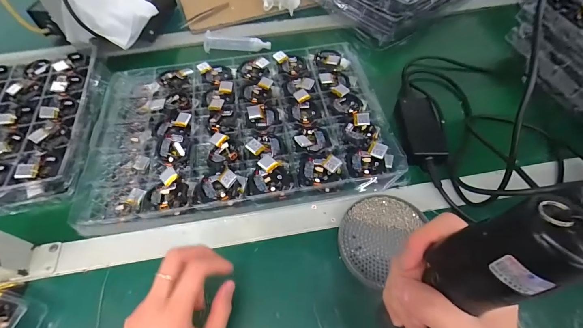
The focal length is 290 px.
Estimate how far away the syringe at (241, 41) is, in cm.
59.0
